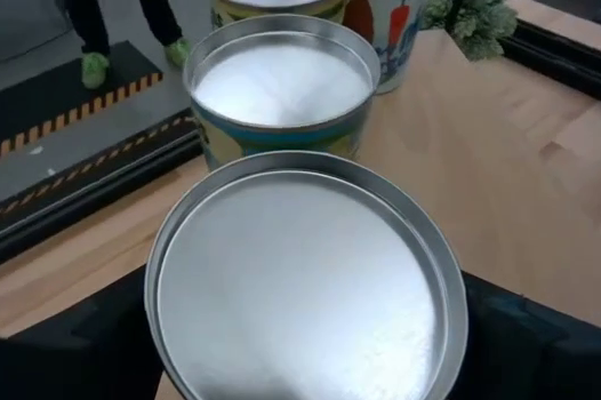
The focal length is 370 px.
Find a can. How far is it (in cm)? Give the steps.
Pixel: (304, 300)
Endpoints: (144, 281), (463, 281)
Apparent size = 463 - 144 = 319 px
Physical size ≈ 7.0 cm
Distance from the camera = focal length · physical size / apparent size = 370 · 7.0 / 319 = 8.1 cm
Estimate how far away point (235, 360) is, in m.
0.07
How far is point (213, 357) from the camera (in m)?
0.07
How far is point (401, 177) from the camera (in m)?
0.23
